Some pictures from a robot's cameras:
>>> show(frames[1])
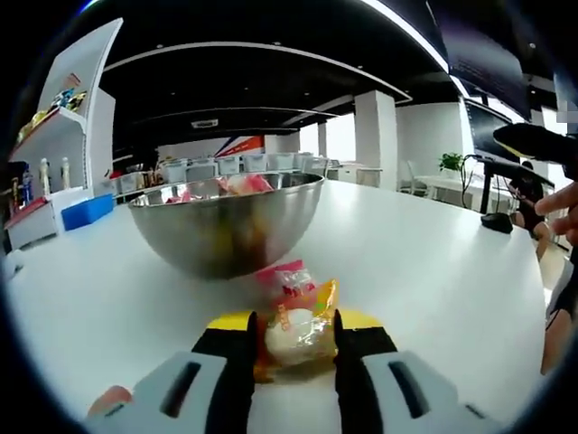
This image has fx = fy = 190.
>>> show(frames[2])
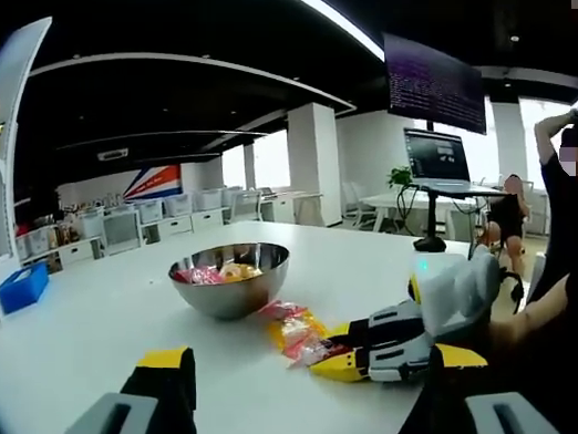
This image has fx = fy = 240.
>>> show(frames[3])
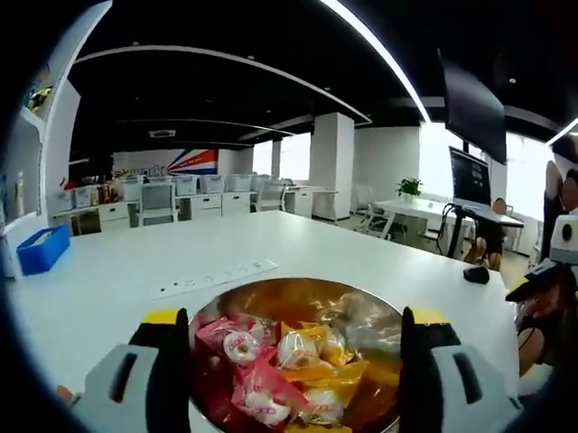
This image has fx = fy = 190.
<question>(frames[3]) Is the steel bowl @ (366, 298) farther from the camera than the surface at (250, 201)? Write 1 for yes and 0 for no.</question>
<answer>0</answer>
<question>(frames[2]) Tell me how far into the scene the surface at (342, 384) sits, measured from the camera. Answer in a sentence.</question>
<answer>Measured from the camera, the surface at (342, 384) is 18.7 cm away.</answer>
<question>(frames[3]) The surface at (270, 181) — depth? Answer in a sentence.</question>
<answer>The camera is separated from the surface at (270, 181) by 258.1 cm.</answer>
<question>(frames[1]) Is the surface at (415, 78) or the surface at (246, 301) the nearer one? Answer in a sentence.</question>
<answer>Comparing the surface at (415, 78) and the surface at (246, 301), the smaller distance from the camera belongs to the surface at (246, 301).</answer>
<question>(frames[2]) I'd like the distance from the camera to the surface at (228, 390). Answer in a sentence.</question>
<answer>Seen from the camera, the surface at (228, 390) lies at a depth of 19.1 cm.</answer>
